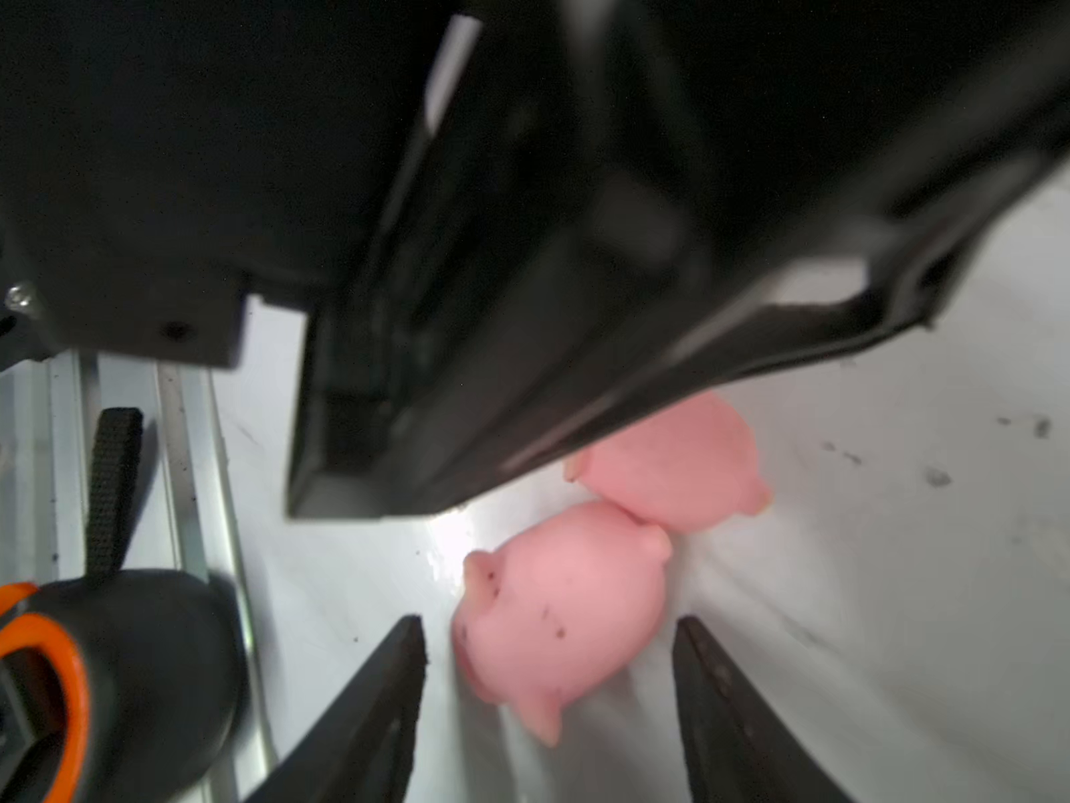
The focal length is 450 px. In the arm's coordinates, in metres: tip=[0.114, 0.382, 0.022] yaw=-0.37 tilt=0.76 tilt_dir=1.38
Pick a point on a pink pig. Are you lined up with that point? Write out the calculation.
Pink pig: pixel (559, 611)
Where the gripper would land if it went straight down: (549, 640)
Gap right in the image ≈ 0.004 m
Gap up in the image ≈ 0.008 m
Image right, in the arm's axes = (cos(yaw), sin(yaw)) = (cos(-0.37), sin(-0.37)) = (0.932, -0.362)
Image up, in the arm's axes = (-sin(yaw), cos(yaw)) = (0.362, 0.932)
Move = gap right × image right + gap up × image up = 0.004 × (0.932, -0.362) + 0.008 × (0.362, 0.932) = (0.007, 0.006) m
Goal = tip + move = (0.114, 0.382) + (0.007, 0.006) = (0.121, 0.388) m
Length of the move = √(0.007² + 0.006²) = 0.009 m
Lined up (within 0.02 m)? 0.009 < 0.02, so yes
